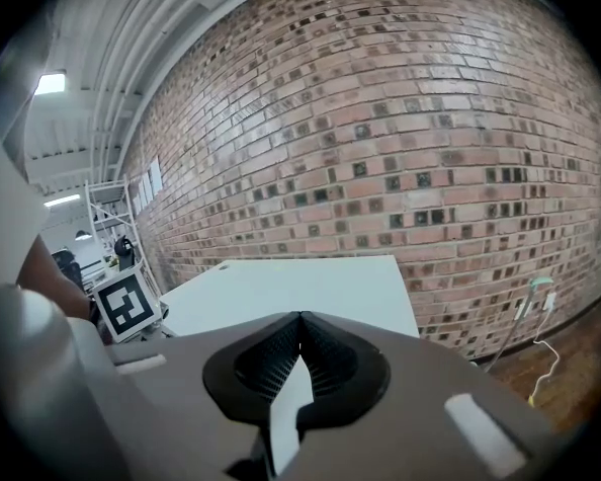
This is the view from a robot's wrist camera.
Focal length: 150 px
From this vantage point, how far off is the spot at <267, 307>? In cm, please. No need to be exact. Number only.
34
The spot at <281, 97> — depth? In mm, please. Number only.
447
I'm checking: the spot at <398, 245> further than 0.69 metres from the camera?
No
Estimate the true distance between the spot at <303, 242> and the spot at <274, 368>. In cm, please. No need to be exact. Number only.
53
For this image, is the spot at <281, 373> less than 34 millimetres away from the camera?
No
